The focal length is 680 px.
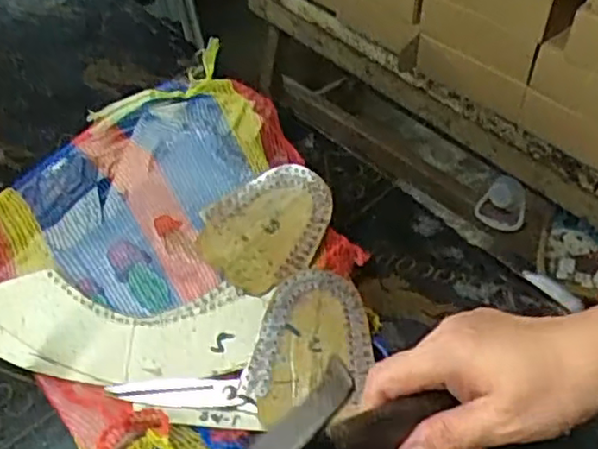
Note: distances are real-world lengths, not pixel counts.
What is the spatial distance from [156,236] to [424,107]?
80.0cm

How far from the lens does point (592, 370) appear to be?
1.027 feet

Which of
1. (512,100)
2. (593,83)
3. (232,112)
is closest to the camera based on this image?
(232,112)

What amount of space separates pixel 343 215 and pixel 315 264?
9.4cm

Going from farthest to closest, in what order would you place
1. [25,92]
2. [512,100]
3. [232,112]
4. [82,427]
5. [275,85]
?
1. [275,85]
2. [512,100]
3. [25,92]
4. [232,112]
5. [82,427]

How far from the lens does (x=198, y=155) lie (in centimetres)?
53.4

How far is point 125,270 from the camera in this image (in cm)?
48.7

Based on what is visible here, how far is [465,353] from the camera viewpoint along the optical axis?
1.063 ft

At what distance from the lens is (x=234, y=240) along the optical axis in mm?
494

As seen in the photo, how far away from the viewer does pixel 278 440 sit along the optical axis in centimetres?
29.1

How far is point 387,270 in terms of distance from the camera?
52.8 cm

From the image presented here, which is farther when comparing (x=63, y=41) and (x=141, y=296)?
(x=63, y=41)

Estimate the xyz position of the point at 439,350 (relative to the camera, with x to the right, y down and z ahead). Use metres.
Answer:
(0.067, 0.060, 0.330)

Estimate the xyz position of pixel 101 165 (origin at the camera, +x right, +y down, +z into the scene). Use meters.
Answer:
(-0.168, -0.050, 0.571)

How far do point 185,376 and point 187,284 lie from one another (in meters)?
0.065

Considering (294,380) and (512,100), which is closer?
(294,380)

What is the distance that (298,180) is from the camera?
51.0 cm

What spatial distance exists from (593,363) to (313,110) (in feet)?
4.227

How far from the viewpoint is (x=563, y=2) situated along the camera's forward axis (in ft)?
2.884

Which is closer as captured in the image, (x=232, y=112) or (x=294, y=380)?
(x=294, y=380)

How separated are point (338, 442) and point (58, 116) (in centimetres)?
51.7

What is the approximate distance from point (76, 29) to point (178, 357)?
507 mm

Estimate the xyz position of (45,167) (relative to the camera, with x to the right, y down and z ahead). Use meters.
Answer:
(-0.223, -0.050, 0.588)
